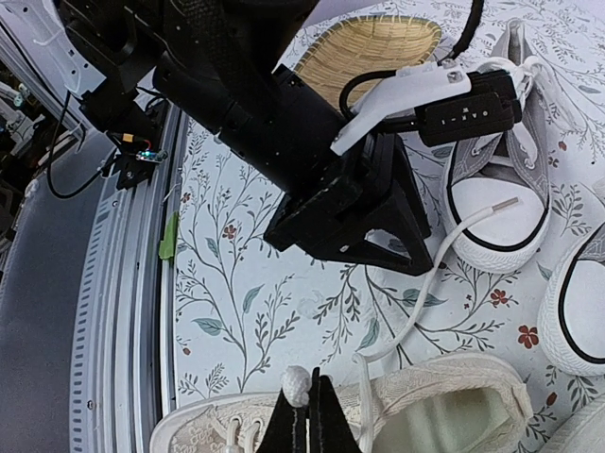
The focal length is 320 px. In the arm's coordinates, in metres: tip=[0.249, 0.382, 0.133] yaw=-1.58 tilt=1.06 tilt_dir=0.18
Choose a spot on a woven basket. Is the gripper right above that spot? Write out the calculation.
Woven basket: pixel (362, 44)
Spot straight below the gripper: (347, 396)
Error right in the picture ≈ 0.054 m
Error up in the picture ≈ 0.413 m
Picture right, in the arm's axes = (cos(yaw), sin(yaw)) = (cos(-1.58), sin(-1.58)) = (-0.009, -1.000)
Picture up, in the arm's axes = (-sin(yaw), cos(yaw)) = (1.000, -0.009)
Move = error right × picture right + error up × picture up = 0.054 × (-0.009, -1.000) + 0.413 × (1.000, -0.009) = (0.413, -0.058) m
Goal = tip + move = (0.249, 0.382) + (0.413, -0.058) = (0.662, 0.324) m
Distance to move = √(0.413² + (-0.058)²) = 0.417 m
Lined up (within 0.02 m)? 0.417 ≥ 0.02, so no
